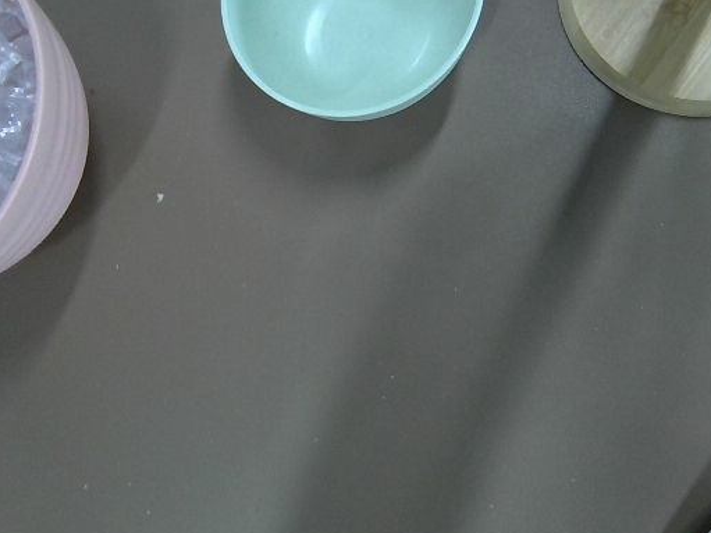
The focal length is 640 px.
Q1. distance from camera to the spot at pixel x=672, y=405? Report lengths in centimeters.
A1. roughly 32.4 cm

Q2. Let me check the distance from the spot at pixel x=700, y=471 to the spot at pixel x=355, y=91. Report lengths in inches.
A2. roughly 10.5 in

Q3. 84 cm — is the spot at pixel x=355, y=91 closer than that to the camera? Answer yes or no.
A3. yes

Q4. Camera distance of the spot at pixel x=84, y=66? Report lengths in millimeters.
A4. roughly 406 mm

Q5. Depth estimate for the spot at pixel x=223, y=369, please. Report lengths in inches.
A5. roughly 14.6 in

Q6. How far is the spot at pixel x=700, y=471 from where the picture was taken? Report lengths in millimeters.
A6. roughly 320 mm

